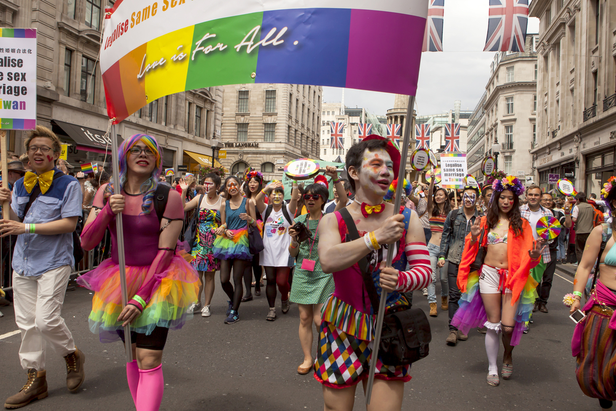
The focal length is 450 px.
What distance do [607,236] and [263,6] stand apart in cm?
309

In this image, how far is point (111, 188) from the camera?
342 centimetres

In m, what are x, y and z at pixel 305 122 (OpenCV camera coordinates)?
(-0.29, -11.31, 60.59)

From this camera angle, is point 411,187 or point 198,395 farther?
point 411,187

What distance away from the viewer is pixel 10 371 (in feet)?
13.8

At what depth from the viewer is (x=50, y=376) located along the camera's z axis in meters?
4.12

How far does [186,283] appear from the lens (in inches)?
122

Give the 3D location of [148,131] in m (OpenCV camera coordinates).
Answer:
(-10.09, -4.67, 28.14)

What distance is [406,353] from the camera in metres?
2.29

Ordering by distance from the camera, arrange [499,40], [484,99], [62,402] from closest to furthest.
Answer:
[62,402]
[499,40]
[484,99]

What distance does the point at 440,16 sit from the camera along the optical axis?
36.2 feet

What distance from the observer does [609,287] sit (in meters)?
3.31

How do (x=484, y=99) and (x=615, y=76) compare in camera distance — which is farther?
(x=484, y=99)

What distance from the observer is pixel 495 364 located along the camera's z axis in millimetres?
4469

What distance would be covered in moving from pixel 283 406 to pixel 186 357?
1571 mm

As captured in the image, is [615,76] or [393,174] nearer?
[393,174]

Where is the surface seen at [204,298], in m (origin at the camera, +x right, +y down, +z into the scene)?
(-1.66, 1.49, 7.16)

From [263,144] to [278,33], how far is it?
49.1 metres

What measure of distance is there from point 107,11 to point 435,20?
9.90m

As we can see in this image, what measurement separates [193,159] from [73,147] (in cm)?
1304

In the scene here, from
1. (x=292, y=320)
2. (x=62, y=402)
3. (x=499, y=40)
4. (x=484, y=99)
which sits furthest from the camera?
(x=484, y=99)

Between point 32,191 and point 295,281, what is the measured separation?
2.67 metres

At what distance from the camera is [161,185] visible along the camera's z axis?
3.11m
